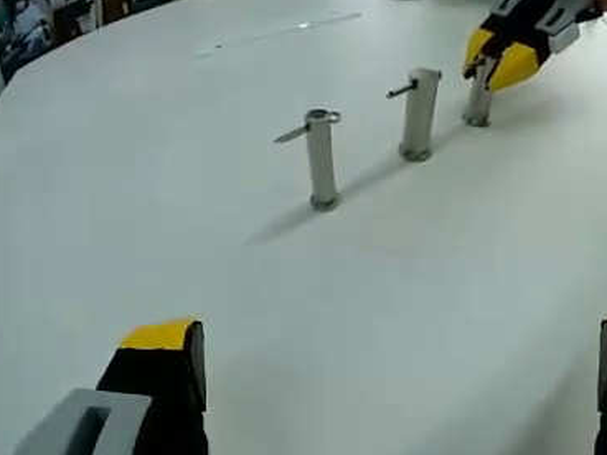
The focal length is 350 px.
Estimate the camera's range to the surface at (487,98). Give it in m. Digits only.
0.243
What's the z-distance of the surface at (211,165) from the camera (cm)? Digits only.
26.2
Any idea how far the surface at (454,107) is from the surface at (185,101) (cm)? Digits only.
27.6
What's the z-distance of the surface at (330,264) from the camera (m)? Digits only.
0.191
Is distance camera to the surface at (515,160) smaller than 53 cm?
Yes
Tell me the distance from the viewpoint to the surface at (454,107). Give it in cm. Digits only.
28.6
